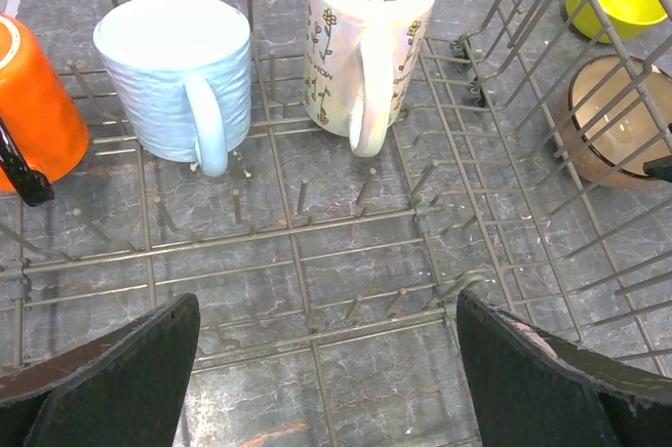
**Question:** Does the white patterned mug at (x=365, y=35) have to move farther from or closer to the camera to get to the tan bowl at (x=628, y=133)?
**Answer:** farther

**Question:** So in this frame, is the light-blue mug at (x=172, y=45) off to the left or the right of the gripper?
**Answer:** left

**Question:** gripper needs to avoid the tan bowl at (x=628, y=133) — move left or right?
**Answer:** left

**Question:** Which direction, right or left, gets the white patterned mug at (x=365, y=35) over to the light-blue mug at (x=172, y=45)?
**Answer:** left

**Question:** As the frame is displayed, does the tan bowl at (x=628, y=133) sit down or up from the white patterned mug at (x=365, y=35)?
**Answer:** down

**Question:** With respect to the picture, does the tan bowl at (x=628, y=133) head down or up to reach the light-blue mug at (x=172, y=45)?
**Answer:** up

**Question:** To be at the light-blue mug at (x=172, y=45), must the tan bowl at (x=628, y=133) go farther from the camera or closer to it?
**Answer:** closer

